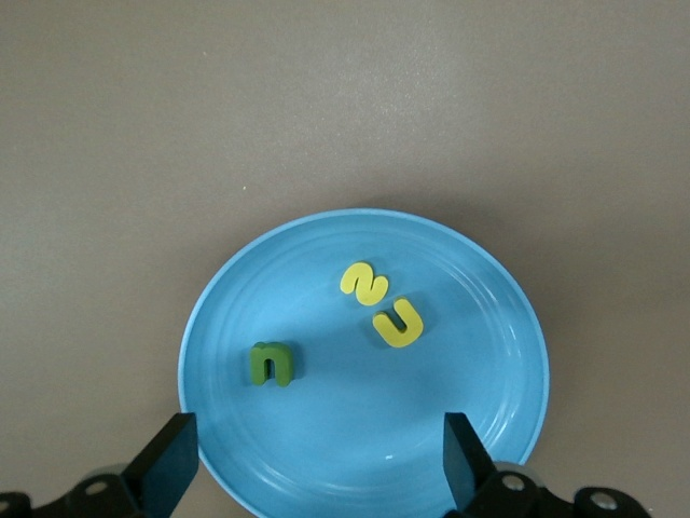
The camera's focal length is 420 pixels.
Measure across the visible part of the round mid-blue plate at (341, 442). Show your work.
Physical span: about 19.2 cm
Edges: (179, 363), (547, 363)
Span in pixels = 547 - 179 = 368 px
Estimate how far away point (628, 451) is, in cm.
25.1
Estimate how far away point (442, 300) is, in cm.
22.7
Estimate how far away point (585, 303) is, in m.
0.23
